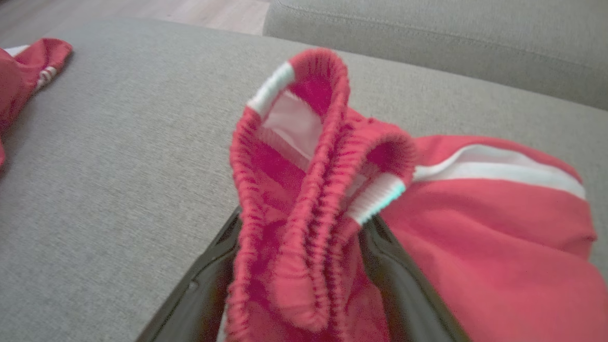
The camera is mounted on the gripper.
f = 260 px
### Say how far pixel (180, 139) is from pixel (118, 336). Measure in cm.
14.3

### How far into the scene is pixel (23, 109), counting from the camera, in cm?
24.9

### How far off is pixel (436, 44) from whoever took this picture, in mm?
351

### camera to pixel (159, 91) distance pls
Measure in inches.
10.2

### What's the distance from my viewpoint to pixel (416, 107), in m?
0.234

